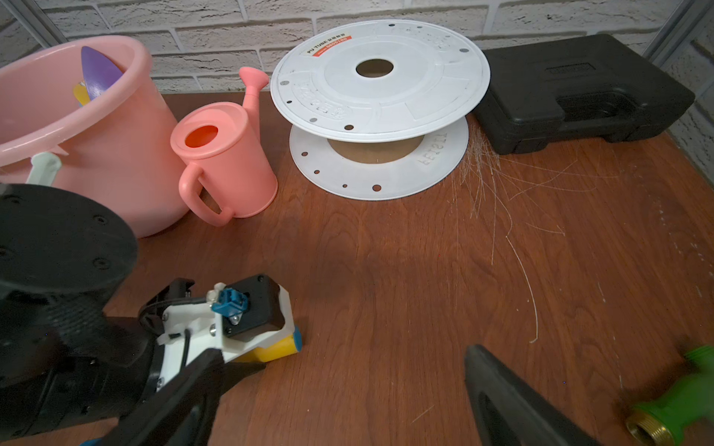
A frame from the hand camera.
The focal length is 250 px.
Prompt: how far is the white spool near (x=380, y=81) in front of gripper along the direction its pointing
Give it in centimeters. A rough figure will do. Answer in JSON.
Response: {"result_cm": 33}

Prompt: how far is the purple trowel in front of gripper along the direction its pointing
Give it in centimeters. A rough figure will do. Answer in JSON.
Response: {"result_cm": 29}

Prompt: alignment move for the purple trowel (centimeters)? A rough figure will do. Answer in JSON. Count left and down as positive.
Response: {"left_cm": 31, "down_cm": -10}

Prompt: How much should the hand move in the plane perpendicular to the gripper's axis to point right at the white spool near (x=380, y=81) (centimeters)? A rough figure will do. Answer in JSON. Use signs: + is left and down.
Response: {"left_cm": -4, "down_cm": -9}

